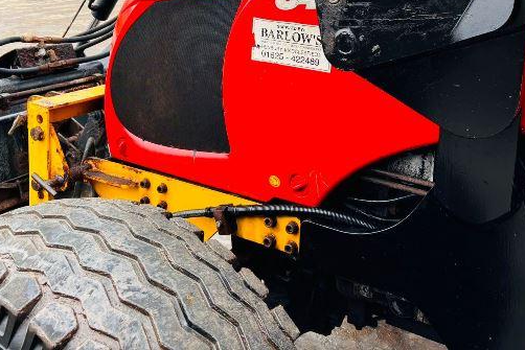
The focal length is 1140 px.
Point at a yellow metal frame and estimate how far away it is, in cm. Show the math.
Location: (136, 177)
Edge pixels: (27, 126), (297, 248)
Apparent size = √((297 − 27)² + (248 − 126)²) = 296 px
True size ≈ 85.7 cm
Depth = focal length × true size / apparent size = 1140 × 85.7 / 296 = 330.1 cm
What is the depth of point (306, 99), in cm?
279.7
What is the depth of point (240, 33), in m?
2.892
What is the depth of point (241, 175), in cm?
298.5
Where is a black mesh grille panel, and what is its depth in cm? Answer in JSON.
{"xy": [176, 72], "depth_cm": 305.7}
